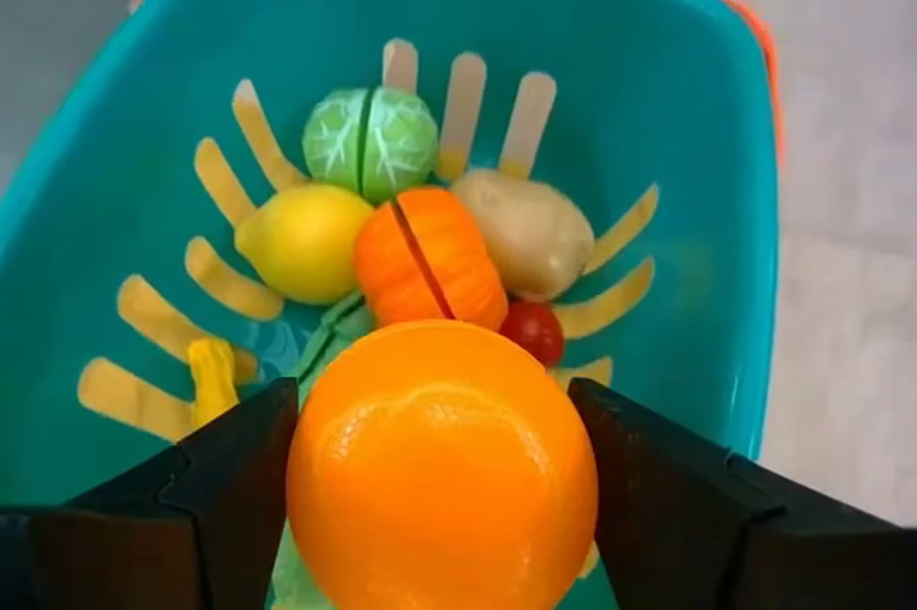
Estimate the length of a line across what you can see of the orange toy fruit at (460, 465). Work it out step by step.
Real size ~ 4.6 cm
Endpoints: (288, 465), (593, 465)
Size in pixels = 593 - 288 = 305 px
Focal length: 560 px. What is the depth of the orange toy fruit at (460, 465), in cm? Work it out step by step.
Depth = focal length * real size / size in pixels = 560 * 4.6 / 305 = 8.4 cm
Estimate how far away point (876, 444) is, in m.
0.192
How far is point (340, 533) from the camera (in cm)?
7.9
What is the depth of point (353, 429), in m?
0.079
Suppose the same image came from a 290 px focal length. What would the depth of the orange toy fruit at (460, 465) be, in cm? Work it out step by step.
Depth = focal length * real size / size in pixels = 290 * 4.6 / 305 = 4.4 cm
